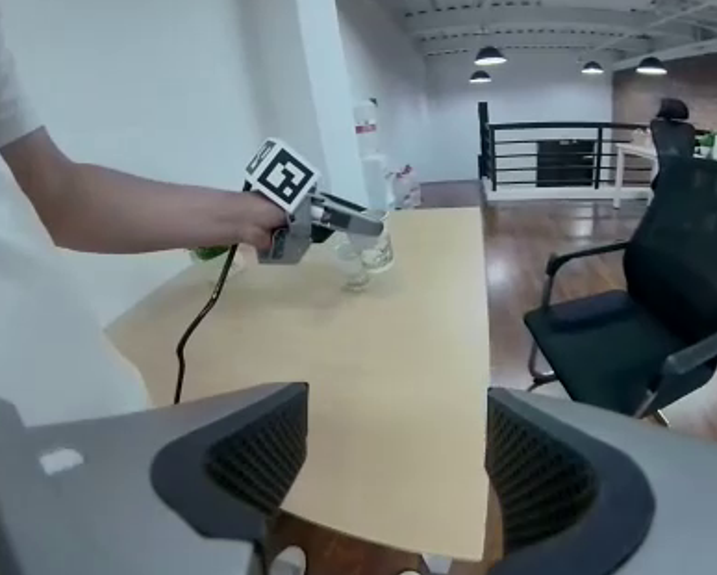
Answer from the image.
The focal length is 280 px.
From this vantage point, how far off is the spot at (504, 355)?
1.28 m

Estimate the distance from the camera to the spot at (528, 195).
2.85 m

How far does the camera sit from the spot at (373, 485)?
0.29 m

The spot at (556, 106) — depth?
3.91 m

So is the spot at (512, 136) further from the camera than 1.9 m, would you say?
Yes

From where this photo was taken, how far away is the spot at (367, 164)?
1.93 m

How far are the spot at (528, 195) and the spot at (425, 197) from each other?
1.43 m

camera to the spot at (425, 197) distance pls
3.75 m

